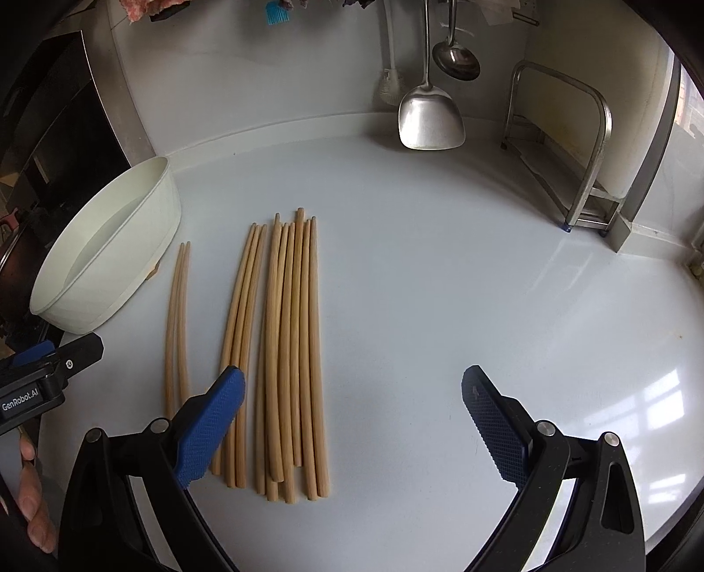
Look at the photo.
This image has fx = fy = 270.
Q1. how far is the white brush at (390, 86) from the steel spatula at (429, 109) in real life
(Unit: inches) Just the number.
A1. 3.3

Q2. From the spot at (379, 339), how far is the spot at (248, 276)? (Unit: inches) Just the number.
A2. 4.9

Q3. If you measured straight from the spot at (295, 70) to the spot at (236, 117) with a ruler, what would you get? (Unit: inches) Just the number.
A3. 5.3

Q4. Which has the lower depth value, the steel spatula at (429, 109) or the spot at (445, 352)?
A4. spot at (445, 352)

Q5. What is the distance between the spot at (544, 361) and the spot at (445, 352), measured point to point? (Unit: inches) Just the number.
A5. 3.2

Q6. Between the spot at (248, 276) and the spot at (295, 70), how much farther out is the latter? (Unit: inches) Just the number.
A6. 3.0

Q7. How far into the scene is the spot at (544, 361), counting from the camera? (Unit: inches) Just the number.
A7. 6.3

